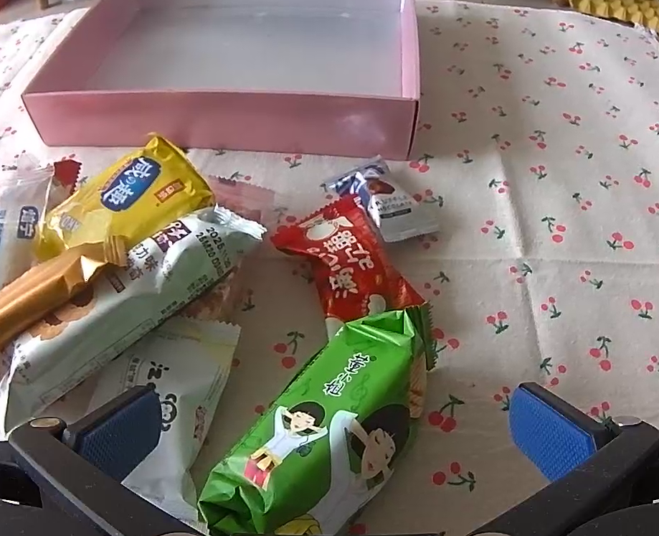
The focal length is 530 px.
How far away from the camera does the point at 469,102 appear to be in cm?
34.6

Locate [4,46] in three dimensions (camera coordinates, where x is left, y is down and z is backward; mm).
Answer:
(324, -218, -429)

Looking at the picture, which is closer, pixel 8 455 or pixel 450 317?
pixel 8 455

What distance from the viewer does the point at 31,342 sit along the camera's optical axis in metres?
0.181

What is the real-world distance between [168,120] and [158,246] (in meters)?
0.126

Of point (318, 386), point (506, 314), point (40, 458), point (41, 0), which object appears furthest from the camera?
point (41, 0)

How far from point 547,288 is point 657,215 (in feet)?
0.341

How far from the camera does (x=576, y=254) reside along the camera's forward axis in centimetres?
26.7

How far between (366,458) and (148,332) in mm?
108

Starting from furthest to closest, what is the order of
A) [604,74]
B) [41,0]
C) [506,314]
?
[41,0] → [604,74] → [506,314]

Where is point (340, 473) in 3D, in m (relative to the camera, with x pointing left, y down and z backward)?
(-0.003, 0.065, -0.160)

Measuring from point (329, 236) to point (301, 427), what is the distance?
10.8 centimetres

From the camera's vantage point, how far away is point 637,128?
32.9 cm

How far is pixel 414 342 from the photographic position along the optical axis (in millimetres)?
184

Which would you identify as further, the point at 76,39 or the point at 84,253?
the point at 76,39

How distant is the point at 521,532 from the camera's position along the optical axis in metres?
0.059

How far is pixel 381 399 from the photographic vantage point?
0.568 ft

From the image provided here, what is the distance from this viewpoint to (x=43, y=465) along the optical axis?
2.81 inches

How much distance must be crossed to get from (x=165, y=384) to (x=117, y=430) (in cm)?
10.3

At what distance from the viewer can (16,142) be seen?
335 mm

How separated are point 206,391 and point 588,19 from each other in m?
0.454

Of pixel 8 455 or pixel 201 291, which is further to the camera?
pixel 201 291

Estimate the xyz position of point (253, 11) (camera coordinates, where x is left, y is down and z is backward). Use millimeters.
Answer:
(66, -219, -420)
